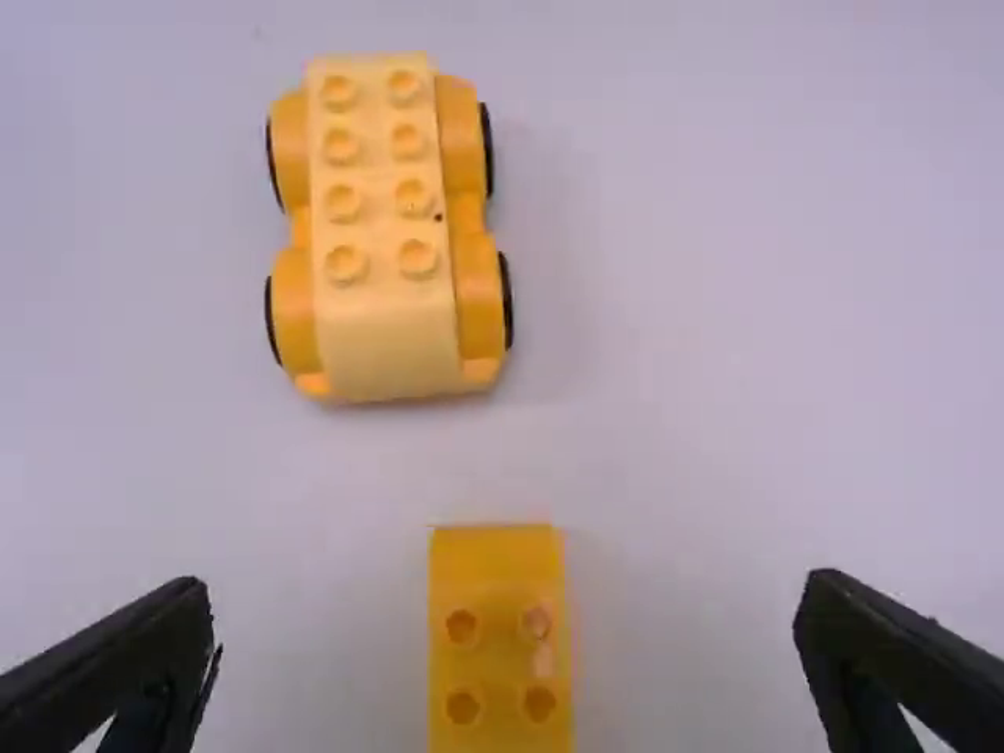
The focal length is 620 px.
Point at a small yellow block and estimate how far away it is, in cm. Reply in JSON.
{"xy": [499, 573], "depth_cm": 13.6}
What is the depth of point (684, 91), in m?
0.21
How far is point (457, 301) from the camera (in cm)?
14.5
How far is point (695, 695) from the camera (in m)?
0.15
